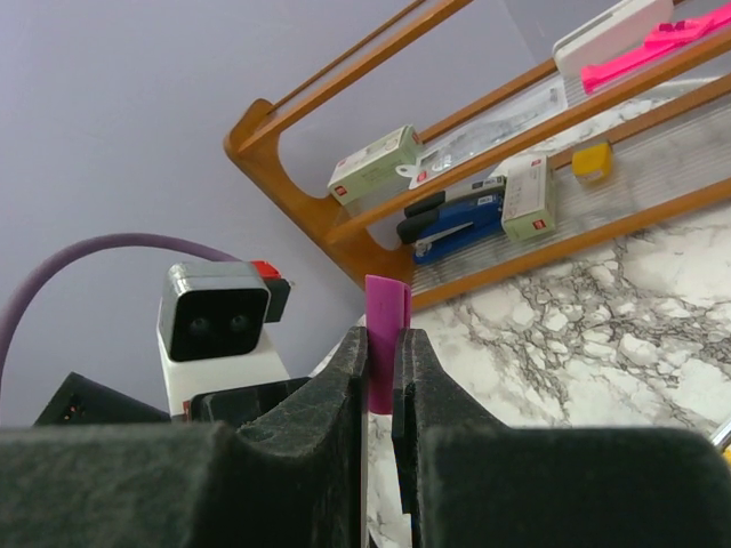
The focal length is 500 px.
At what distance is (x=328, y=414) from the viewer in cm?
8.2

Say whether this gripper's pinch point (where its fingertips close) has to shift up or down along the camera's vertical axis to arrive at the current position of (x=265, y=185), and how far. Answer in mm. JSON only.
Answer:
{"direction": "up", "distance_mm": 113}

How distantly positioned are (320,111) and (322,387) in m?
0.628

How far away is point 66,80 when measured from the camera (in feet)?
1.837

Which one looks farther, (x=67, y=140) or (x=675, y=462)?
(x=67, y=140)

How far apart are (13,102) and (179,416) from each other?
49.6cm

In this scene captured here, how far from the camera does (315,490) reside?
0.052m

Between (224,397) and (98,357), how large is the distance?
503 millimetres

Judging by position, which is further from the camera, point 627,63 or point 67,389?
point 627,63

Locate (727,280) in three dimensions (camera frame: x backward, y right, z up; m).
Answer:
(-0.387, 0.304, -0.005)

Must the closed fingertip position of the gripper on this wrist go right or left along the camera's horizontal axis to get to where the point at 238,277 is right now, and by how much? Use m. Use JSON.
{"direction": "left", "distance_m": 0.064}

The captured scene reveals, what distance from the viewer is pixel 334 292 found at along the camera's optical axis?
74.7 cm

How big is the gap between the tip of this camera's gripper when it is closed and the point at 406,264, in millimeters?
544

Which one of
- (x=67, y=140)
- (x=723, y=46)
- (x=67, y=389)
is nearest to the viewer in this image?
(x=67, y=389)

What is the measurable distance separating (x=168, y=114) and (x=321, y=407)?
603 mm

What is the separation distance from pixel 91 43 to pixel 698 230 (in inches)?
25.74

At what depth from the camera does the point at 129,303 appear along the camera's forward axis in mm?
635

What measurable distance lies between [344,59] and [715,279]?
406mm

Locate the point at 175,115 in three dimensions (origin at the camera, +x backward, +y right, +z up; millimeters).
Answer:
(-609, -224, 188)

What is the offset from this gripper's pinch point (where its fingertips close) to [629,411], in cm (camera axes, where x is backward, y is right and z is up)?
(-22.2, 20.2, -9.0)

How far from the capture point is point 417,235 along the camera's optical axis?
0.669m

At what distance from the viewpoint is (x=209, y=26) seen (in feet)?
1.970

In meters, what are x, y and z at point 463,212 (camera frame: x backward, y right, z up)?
(-0.627, 0.126, 0.078)

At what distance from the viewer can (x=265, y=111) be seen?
1.865 ft

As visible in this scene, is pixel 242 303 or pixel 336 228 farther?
pixel 336 228

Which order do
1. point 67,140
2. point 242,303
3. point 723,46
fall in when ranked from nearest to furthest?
point 242,303 < point 723,46 < point 67,140

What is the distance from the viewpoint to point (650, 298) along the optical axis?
1.391 ft
